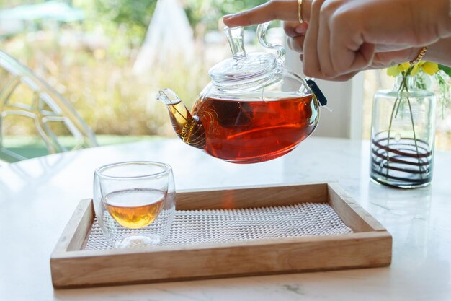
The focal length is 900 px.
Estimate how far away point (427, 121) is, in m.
0.981
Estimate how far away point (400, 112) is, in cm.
98.9
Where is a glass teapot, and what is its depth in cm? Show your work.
Position in the image: (248, 106)
Opposite edges: (172, 123), (319, 90)
Apparent size = √((319 − 172)² + (123 − 90)²) = 151 px
Physical size ≈ 13.3 cm
Distance = focal length × physical size / apparent size = 900 × 13.3 / 151 = 79.3 cm
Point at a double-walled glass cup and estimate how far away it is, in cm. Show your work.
Position in the image: (135, 202)
Opposite edges: (133, 162), (136, 246)
Apparent size = √((136 − 133)² + (246 − 162)²) = 84 px
Physical size ≈ 7.3 cm
Distance = focal length × physical size / apparent size = 900 × 7.3 / 84 = 78.2 cm
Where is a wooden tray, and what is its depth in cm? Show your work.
Position in the image: (226, 252)
Opposite edges: (50, 261), (385, 229)
Apparent size = √((385 − 50)² + (261 − 229)²) = 337 px
Physical size ≈ 27.5 cm
Distance = focal length × physical size / apparent size = 900 × 27.5 / 337 = 73.4 cm
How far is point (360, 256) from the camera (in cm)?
74.9
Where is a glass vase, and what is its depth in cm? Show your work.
Position in the image: (403, 134)
Opposite edges: (400, 186), (405, 76)
Apparent size = √((405 − 400)² + (186 − 76)²) = 110 px
Physical size ≈ 12.0 cm
Distance = focal length × physical size / apparent size = 900 × 12.0 / 110 = 98.2 cm
